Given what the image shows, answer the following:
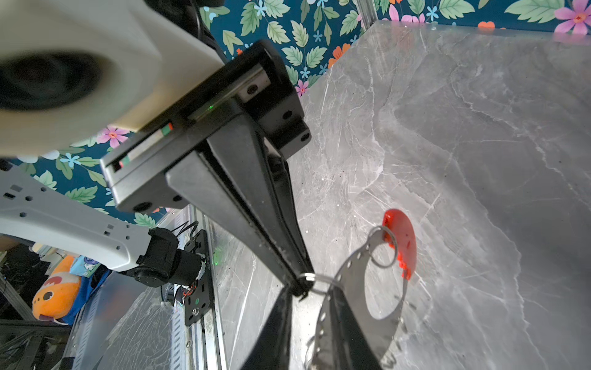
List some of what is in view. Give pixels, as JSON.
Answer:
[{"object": "larger wire ring", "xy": [382, 247]}]

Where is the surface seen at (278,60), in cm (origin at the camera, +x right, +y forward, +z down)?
(-1.6, 10.3, -5.5)

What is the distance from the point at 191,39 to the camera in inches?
2.99

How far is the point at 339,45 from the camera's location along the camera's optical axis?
2.245 feet

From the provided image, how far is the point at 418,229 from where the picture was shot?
0.289 m

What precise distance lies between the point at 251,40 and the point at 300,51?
15.0cm

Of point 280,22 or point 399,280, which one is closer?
point 399,280

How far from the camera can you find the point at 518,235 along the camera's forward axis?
234mm

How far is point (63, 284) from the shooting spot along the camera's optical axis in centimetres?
63.1

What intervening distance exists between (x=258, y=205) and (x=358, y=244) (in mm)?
264

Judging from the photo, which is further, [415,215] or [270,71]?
[415,215]

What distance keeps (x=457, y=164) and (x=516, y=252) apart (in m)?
0.124

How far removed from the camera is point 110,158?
9.9 cm

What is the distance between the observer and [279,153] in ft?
0.442

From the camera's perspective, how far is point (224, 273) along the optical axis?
1.448ft

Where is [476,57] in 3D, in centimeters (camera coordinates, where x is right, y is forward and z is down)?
(30.4, 37.8, -20.8)

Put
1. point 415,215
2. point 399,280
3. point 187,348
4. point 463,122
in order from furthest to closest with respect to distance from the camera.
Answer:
1. point 187,348
2. point 463,122
3. point 415,215
4. point 399,280

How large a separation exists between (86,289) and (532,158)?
1143mm
